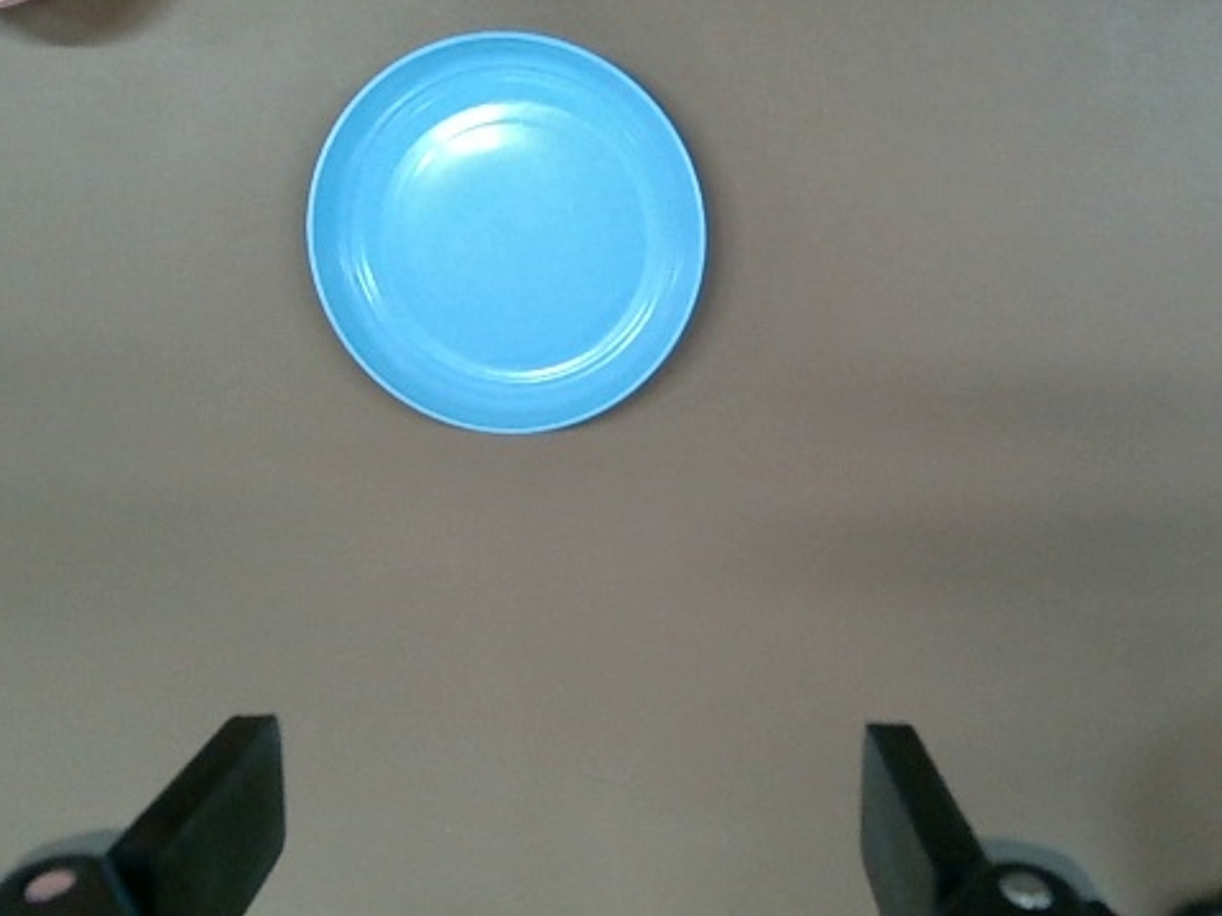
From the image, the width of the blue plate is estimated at 200 millimetres.
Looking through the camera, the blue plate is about 510 millimetres away.
